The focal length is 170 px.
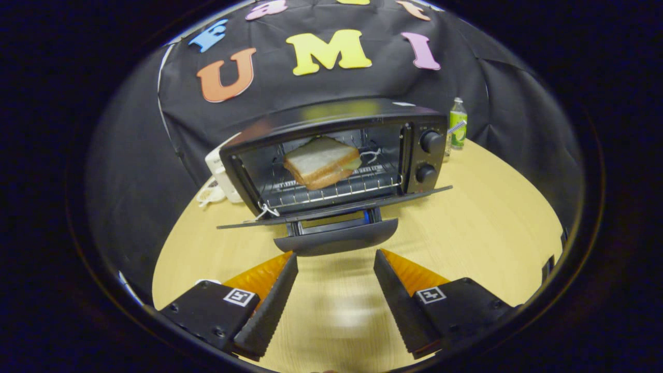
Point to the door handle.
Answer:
(336, 239)

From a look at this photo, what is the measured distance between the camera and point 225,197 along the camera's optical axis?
0.39 m

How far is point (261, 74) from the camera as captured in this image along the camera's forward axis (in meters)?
0.49

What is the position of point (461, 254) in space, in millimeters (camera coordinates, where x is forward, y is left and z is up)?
(176, -186, -112)

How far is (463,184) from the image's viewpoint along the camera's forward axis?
0.30 meters

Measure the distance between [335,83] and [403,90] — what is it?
32.4cm

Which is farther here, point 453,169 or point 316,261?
point 453,169

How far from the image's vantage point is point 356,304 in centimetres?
15.5

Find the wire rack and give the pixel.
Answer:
(331, 189)

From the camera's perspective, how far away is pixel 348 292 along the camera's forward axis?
0.561 ft

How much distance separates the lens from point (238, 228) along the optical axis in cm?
28.6

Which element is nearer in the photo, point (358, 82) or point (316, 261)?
point (316, 261)

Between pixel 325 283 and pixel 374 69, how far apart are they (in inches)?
33.50

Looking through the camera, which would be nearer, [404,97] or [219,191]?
[219,191]

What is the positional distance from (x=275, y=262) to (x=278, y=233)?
156 millimetres

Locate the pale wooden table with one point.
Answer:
(482,227)

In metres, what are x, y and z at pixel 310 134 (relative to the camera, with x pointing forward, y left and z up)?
(0.159, 0.026, 0.062)

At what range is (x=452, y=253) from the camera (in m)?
0.18

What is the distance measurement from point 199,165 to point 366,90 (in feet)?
2.99

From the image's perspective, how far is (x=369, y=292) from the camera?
167mm
